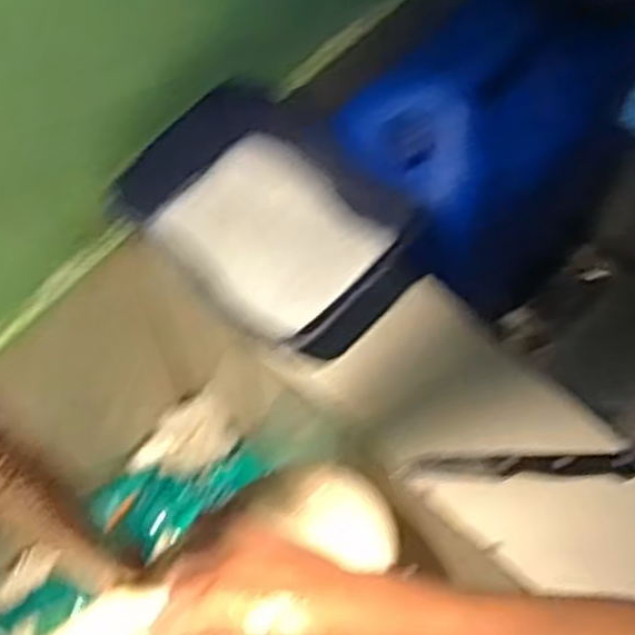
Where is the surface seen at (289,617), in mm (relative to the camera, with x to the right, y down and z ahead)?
(-16, 174, 484)

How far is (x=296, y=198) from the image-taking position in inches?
28.80

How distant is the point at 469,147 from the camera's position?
73.6 centimetres

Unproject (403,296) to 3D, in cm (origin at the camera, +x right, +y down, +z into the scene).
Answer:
(7.0, -1.4, 73.1)

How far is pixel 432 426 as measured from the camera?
701mm

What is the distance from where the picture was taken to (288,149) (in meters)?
0.751

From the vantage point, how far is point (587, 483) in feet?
2.153

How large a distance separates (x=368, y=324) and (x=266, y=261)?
9.8cm

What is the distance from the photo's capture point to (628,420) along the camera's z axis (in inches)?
42.75

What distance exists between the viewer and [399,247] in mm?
668

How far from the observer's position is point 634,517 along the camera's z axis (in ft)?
2.108

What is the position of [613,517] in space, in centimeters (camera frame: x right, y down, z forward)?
(22.1, 15.1, 64.4)

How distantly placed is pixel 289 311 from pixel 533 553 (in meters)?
0.257

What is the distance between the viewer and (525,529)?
2.106 ft
